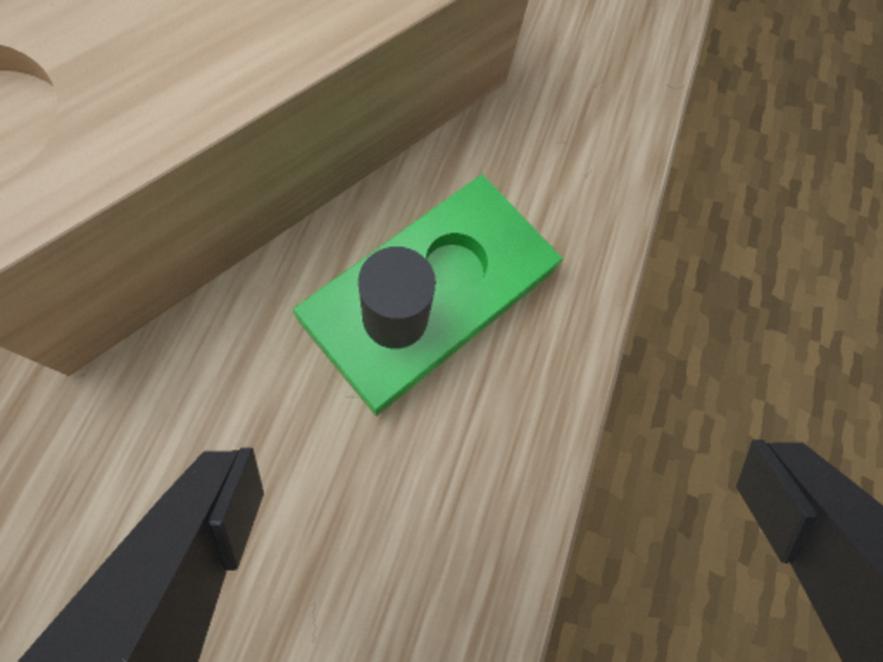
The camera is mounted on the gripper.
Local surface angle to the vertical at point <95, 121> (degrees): 90
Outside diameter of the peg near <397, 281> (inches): 1
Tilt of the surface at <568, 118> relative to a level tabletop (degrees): 0
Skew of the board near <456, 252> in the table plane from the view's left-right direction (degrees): 41
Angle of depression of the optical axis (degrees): 72
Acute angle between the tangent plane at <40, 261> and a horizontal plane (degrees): 89
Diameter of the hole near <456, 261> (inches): 1
